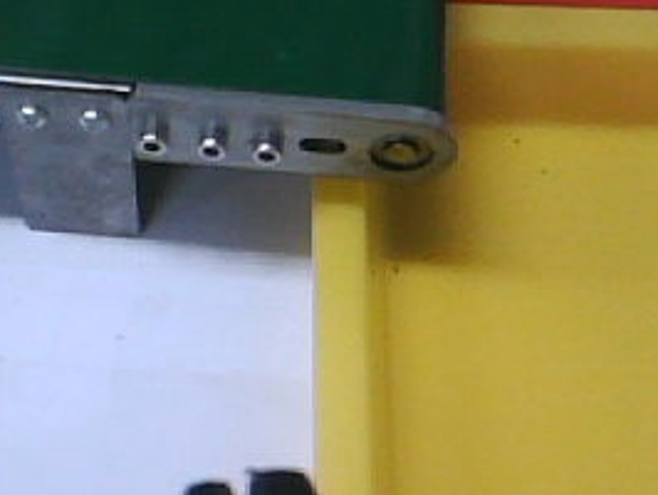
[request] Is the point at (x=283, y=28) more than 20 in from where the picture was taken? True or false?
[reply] false
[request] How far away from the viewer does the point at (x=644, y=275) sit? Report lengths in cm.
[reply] 36.0 cm
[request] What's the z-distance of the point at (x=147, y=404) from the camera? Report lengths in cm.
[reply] 33.0 cm
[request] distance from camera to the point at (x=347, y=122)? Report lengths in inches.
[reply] 11.7 in
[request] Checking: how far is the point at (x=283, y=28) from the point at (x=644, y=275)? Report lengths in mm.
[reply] 132 mm
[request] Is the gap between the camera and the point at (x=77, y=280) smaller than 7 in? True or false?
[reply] false
